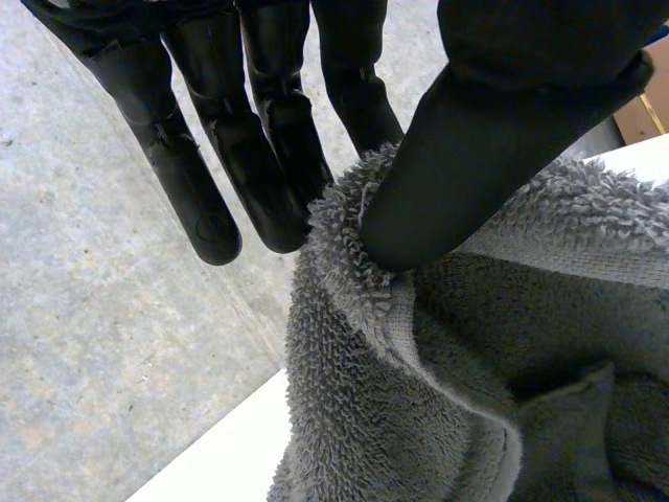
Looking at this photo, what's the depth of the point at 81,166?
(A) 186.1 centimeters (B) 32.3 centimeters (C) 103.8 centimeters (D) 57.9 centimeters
(D) 57.9 centimeters
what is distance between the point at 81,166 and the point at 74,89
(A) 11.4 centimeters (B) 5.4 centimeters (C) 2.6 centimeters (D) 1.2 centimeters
(A) 11.4 centimeters
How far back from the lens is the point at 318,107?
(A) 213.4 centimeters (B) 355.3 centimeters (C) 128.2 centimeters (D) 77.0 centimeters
(D) 77.0 centimeters
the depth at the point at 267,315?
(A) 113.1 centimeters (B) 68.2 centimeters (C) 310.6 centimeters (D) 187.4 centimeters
(B) 68.2 centimeters
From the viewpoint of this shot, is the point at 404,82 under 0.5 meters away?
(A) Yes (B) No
(B) No
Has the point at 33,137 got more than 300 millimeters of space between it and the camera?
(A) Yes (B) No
(A) Yes
